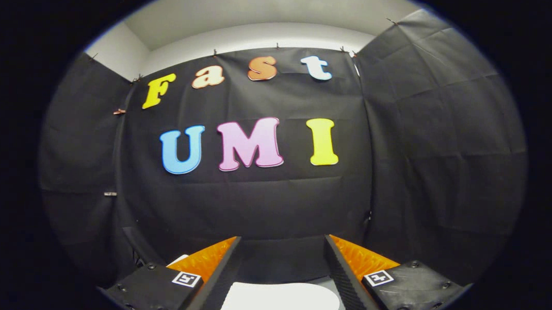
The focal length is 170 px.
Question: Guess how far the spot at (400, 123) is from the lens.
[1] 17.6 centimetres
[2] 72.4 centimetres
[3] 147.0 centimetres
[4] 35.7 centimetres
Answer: [2] 72.4 centimetres

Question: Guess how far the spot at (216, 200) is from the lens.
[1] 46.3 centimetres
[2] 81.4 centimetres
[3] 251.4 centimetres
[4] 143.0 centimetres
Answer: [2] 81.4 centimetres

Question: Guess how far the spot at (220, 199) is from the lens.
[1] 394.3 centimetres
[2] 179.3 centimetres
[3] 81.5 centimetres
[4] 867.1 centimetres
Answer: [3] 81.5 centimetres

